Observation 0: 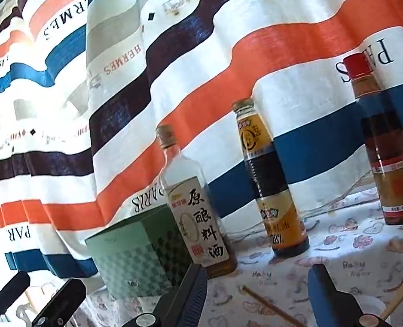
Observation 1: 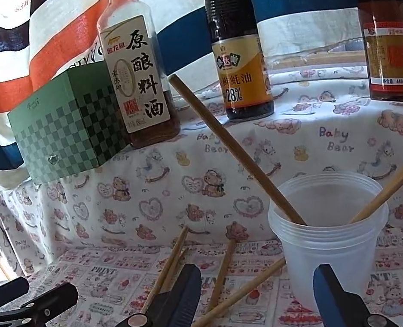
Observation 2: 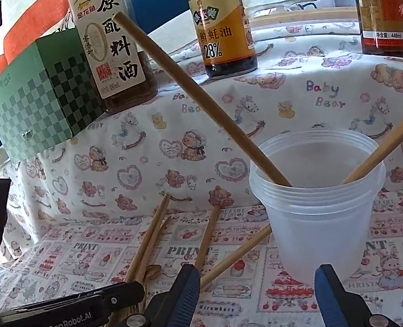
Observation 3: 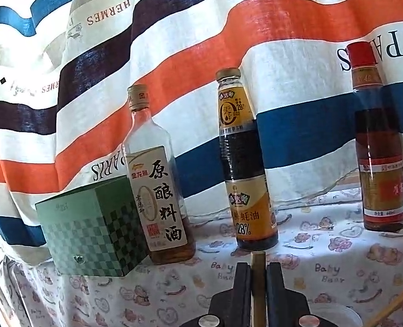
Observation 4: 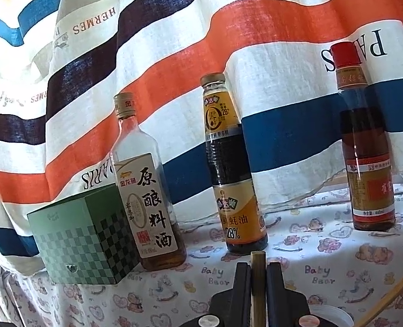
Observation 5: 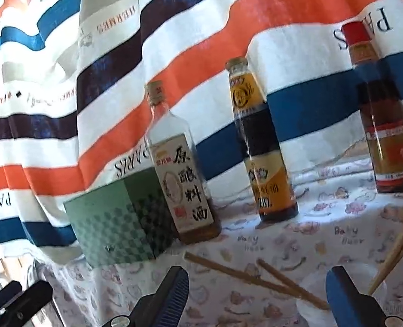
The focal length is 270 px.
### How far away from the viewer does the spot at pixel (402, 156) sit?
The picture puts the spot at pixel (402, 156) at a depth of 0.277m.

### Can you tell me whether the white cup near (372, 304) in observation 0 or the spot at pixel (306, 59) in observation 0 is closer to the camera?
Of the white cup near (372, 304) in observation 0 and the spot at pixel (306, 59) in observation 0, nearest the camera position is the white cup near (372, 304) in observation 0.

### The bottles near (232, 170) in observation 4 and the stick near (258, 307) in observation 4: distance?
The 3D distance between the bottles near (232, 170) in observation 4 and the stick near (258, 307) in observation 4 comes to 0.235m.

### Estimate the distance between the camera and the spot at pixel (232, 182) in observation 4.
The z-distance from the camera to the spot at pixel (232, 182) in observation 4 is 0.330m.

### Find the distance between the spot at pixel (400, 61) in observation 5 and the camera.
In camera coordinates, the spot at pixel (400, 61) in observation 5 has a depth of 0.249m.

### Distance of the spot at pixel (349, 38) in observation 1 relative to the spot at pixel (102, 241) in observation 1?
The distance separating the spot at pixel (102, 241) in observation 1 and the spot at pixel (349, 38) in observation 1 is roughly 0.457m.

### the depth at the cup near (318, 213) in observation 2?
The distance between the lens and the cup near (318, 213) in observation 2 is 0.138m.

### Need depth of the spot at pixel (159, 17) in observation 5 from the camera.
The depth of the spot at pixel (159, 17) in observation 5 is 0.398m.

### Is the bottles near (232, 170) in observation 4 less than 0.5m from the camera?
yes

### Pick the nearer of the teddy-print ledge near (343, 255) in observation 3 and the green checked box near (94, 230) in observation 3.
Comparing how far the teddy-print ledge near (343, 255) in observation 3 and the green checked box near (94, 230) in observation 3 are from the camera, the nearer is the teddy-print ledge.

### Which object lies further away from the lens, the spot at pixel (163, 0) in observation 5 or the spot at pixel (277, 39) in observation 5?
Comparing the spot at pixel (277, 39) in observation 5 and the spot at pixel (163, 0) in observation 5, the more distant object is the spot at pixel (163, 0) in observation 5.

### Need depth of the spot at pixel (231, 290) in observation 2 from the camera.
The spot at pixel (231, 290) in observation 2 sits 0.208m from the camera.

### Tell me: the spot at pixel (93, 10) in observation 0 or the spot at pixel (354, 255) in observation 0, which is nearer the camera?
Between the spot at pixel (354, 255) in observation 0 and the spot at pixel (93, 10) in observation 0, the nearer to the camera turns out to be the spot at pixel (354, 255) in observation 0.

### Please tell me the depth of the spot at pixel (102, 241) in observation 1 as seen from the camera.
The spot at pixel (102, 241) in observation 1 lies at roughly 0.400m from the camera.

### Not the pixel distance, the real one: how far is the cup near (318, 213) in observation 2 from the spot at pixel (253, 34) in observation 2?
The actual distance between the cup near (318, 213) in observation 2 and the spot at pixel (253, 34) in observation 2 is close to 0.280m.

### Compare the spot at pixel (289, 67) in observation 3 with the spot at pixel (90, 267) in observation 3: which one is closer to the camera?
Checking the spot at pixel (289, 67) in observation 3 against the spot at pixel (90, 267) in observation 3, the one with less depth is the spot at pixel (289, 67) in observation 3.

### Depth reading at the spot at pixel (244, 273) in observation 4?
The depth at the spot at pixel (244, 273) in observation 4 is 0.105m.

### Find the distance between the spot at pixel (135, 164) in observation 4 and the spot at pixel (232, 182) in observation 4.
The spot at pixel (135, 164) in observation 4 and the spot at pixel (232, 182) in observation 4 are 0.132m apart.

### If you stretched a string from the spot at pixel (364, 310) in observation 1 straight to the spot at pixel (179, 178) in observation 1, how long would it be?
The distance of the spot at pixel (364, 310) in observation 1 from the spot at pixel (179, 178) in observation 1 is about 0.268m.

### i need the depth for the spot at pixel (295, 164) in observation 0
The spot at pixel (295, 164) in observation 0 lies at roughly 0.317m from the camera.

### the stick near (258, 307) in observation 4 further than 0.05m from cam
yes

